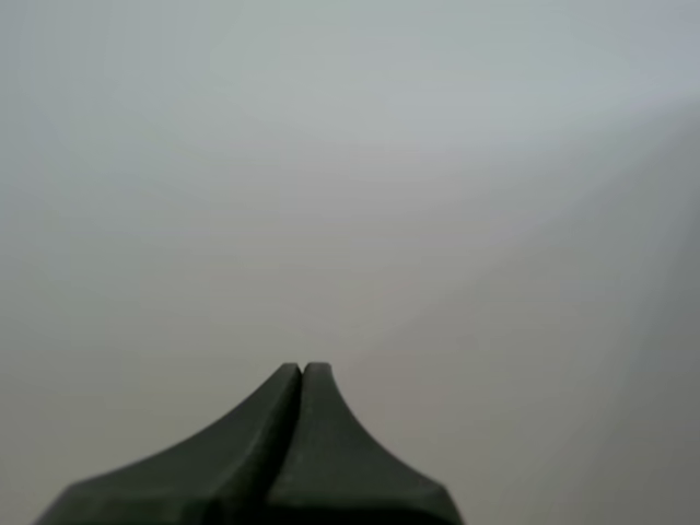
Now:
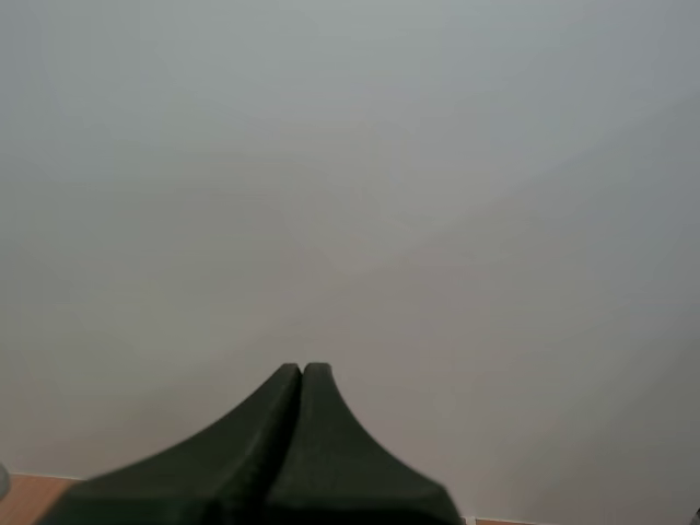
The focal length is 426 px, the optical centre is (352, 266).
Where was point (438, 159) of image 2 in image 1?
[391, 274]
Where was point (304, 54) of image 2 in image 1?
[296, 209]
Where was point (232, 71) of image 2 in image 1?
[247, 220]
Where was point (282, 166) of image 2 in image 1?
[278, 284]
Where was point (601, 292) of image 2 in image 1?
[532, 374]
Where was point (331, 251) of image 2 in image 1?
[315, 350]
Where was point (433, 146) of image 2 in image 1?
[387, 265]
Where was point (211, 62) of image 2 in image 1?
[233, 215]
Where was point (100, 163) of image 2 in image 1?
[140, 286]
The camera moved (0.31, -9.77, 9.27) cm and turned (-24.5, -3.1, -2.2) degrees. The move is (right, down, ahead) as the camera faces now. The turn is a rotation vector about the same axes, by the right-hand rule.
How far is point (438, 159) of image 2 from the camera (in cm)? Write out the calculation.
In image 1: (391, 274)
Lens distortion: small
Without the rotation = (391, 274) rotated by (24.5, 3.1, 2.2) degrees = (423, 83)
Disparity in y = 83 - 159 = -76 px
Pixels from centre = 83 - 266 = -183 px
Depth = (focal length * move down - pixels from centre * move ahead) / disparity = (426 * (-9.77) - (-183) * 9.27) / (-76) = (-4162.02 - (-1696.41)) / (-76) = -2465.61 / (-76) = 32.4 cm
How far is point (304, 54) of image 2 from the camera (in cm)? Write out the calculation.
In image 1: (296, 209)
Lens distortion: small
Without the rotation = (296, 209) rotated by (24.5, 3.1, 2.2) degrees = (319, -3)
Disparity in y = -3 - 54 = -57 px
Pixels from centre = -3 - 266 = -269 px
Depth = (focal length * move down - pixels from centre * move ahead) / disparity = (426 * (-9.77) - (-269) * 9.27) / (-57) = (-4162.02 - (-2493.63)) / (-57) = -1668.39 / (-57) = 29.3 cm
